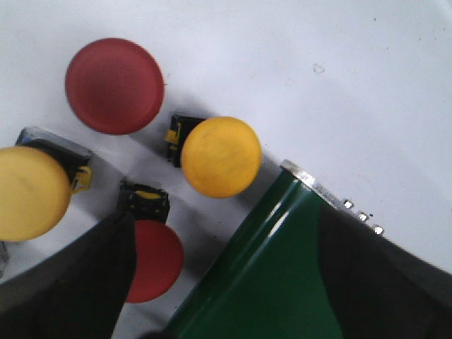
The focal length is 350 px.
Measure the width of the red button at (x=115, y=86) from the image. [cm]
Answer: To fit around the red button at (x=115, y=86), the fingers should spread 3.8 centimeters.
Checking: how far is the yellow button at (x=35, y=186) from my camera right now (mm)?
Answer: From where the picture was taken, the yellow button at (x=35, y=186) is about 138 millimeters away.
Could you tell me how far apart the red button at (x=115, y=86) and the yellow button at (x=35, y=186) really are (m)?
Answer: Measured in 3D, the distance from the red button at (x=115, y=86) to the yellow button at (x=35, y=186) is 0.050 meters.
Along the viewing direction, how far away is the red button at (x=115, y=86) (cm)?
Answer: The red button at (x=115, y=86) appears at a camera distance of 14.0 centimeters.
